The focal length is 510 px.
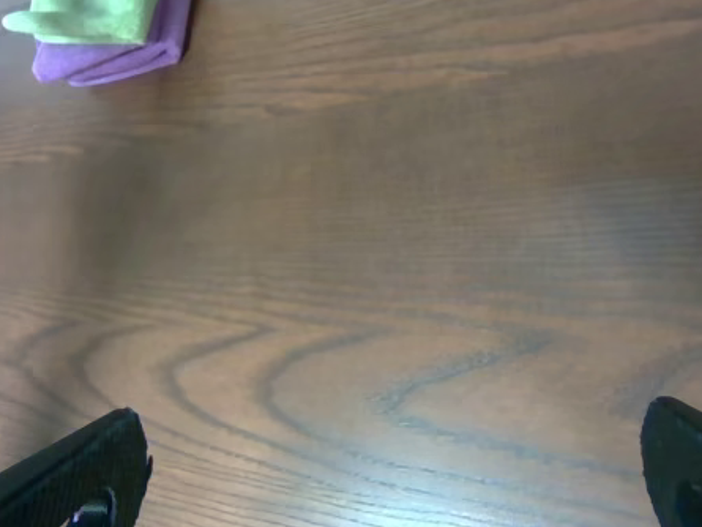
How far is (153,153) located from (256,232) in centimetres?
16.8

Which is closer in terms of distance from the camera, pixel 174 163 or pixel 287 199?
pixel 287 199

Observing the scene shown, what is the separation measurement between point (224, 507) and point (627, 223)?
0.312 metres

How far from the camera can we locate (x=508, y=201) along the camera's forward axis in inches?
12.25

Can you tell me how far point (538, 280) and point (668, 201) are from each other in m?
0.081

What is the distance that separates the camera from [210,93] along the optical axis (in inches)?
18.96

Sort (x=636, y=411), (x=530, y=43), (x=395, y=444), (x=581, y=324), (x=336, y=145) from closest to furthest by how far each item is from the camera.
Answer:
(x=636, y=411)
(x=581, y=324)
(x=395, y=444)
(x=530, y=43)
(x=336, y=145)

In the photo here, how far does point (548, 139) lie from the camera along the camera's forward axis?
1.014 feet

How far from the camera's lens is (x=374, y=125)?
1.239ft

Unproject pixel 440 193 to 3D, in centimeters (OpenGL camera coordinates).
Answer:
(6.0, 4.6, -33.5)

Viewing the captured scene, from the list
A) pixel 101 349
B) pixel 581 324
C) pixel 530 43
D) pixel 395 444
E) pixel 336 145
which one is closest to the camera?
pixel 581 324

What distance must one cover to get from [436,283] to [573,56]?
0.170 metres

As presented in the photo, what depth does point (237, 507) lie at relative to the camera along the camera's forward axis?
347 mm

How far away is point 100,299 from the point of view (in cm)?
47.5

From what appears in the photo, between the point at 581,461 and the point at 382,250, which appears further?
the point at 382,250

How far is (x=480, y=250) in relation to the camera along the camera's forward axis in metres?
0.312

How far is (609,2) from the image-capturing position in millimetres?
314

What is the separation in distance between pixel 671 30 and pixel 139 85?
485 millimetres

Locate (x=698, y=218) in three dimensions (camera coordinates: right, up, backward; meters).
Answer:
(0.183, 0.024, -0.257)

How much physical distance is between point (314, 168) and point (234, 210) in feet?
0.260

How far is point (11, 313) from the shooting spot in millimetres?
537

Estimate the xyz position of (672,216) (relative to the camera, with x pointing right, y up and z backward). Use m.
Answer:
(0.173, 0.025, -0.263)

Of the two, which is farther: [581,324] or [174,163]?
[174,163]
